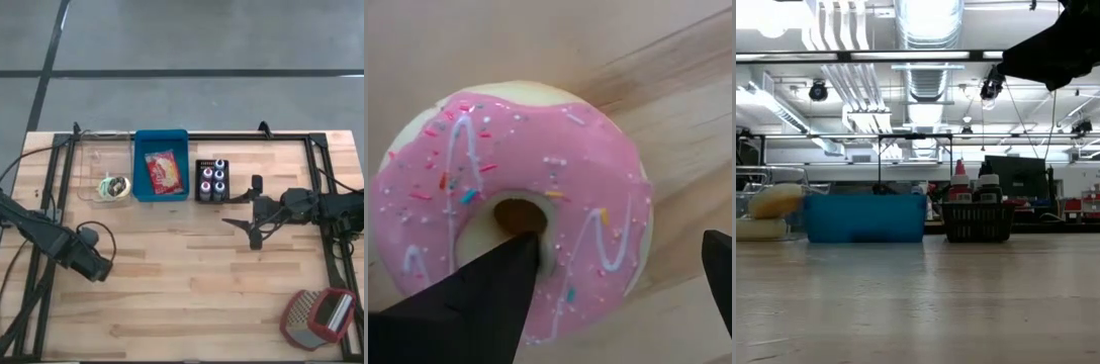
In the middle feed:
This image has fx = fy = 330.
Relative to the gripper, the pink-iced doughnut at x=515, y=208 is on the left.
